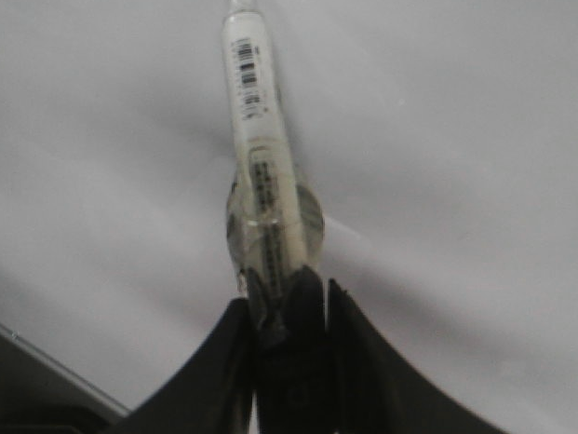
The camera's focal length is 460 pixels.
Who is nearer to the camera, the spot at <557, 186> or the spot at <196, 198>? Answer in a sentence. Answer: In this photo, of the spot at <557, 186> and the spot at <196, 198>, the one closer to the camera is the spot at <557, 186>.
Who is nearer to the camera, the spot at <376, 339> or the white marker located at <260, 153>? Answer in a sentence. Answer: In this photo, of the spot at <376, 339> and the white marker located at <260, 153>, the one closer to the camera is the spot at <376, 339>.
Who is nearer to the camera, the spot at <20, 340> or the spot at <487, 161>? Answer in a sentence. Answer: In this photo, of the spot at <20, 340> and the spot at <487, 161>, the one closer to the camera is the spot at <487, 161>.
